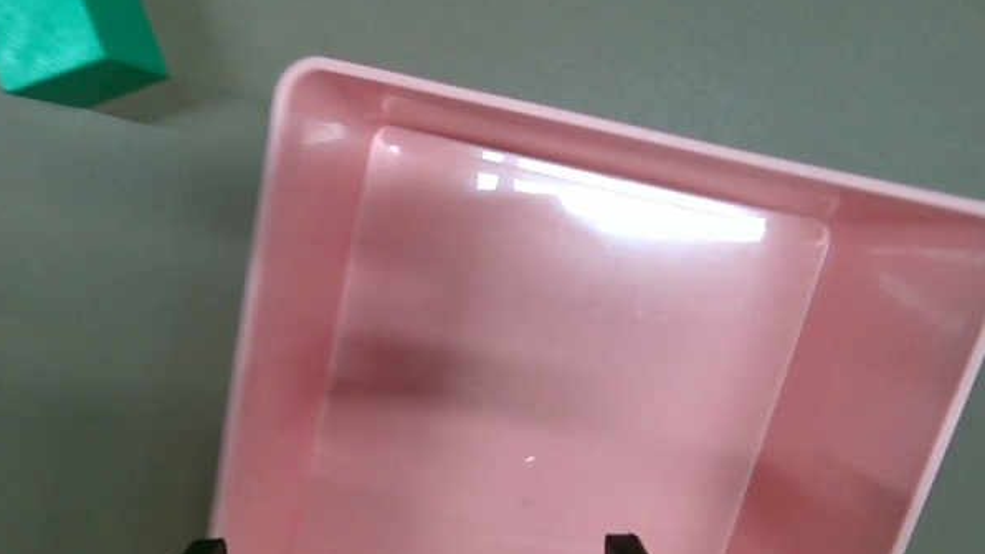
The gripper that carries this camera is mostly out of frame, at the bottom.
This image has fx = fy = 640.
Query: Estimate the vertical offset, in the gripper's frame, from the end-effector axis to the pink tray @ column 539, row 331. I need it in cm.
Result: 3.3 centimeters up.
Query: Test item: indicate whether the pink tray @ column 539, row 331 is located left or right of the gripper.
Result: Right.
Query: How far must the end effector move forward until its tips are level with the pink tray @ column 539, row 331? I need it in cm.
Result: 15.3 centimeters.
